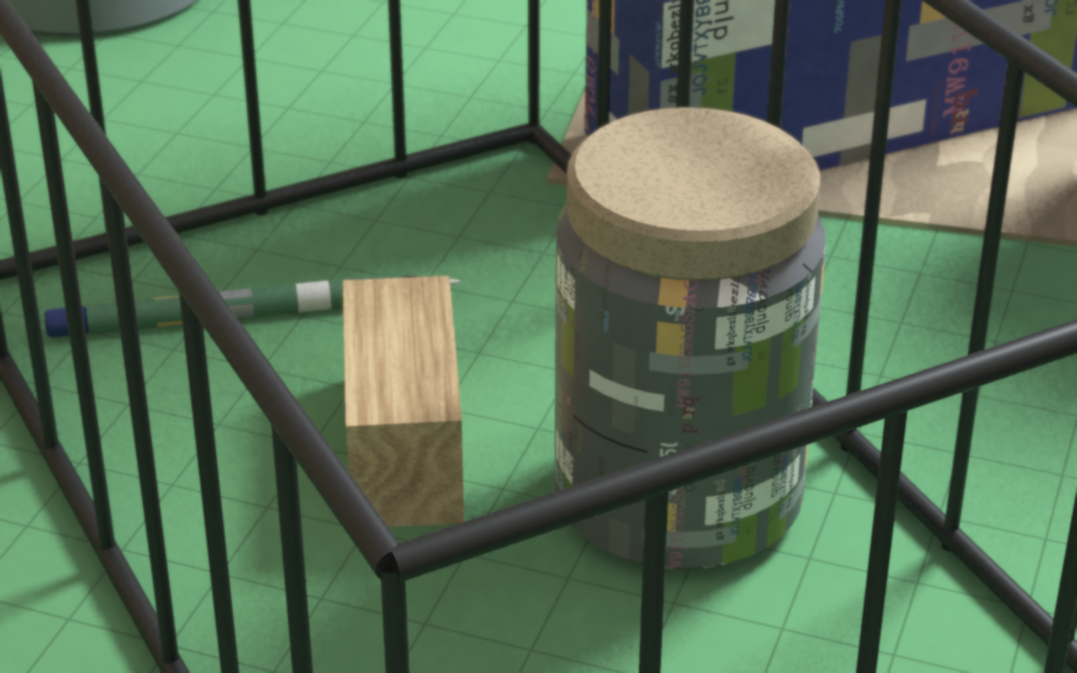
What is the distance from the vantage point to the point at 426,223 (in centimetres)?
76.9

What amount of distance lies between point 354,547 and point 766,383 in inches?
5.06

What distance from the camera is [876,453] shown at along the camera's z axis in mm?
654

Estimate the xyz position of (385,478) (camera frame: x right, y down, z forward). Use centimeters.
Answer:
(-4.3, 4.0, 62.8)

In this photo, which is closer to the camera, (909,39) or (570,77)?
(909,39)

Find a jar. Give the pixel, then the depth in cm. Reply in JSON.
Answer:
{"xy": [687, 320], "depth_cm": 56.7}

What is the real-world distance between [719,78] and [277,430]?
36.4 centimetres

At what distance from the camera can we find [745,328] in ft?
1.87

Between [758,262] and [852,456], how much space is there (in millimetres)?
120

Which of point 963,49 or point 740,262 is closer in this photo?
point 740,262

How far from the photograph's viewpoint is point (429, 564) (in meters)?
0.39

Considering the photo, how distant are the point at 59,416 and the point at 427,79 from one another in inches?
9.21

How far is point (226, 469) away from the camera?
65.9cm

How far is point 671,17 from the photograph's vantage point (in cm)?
72.9

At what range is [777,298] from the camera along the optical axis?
571 mm

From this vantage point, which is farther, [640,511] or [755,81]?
[755,81]

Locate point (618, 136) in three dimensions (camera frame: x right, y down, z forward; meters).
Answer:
(0.021, -0.053, 0.595)

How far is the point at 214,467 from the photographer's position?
0.49 m
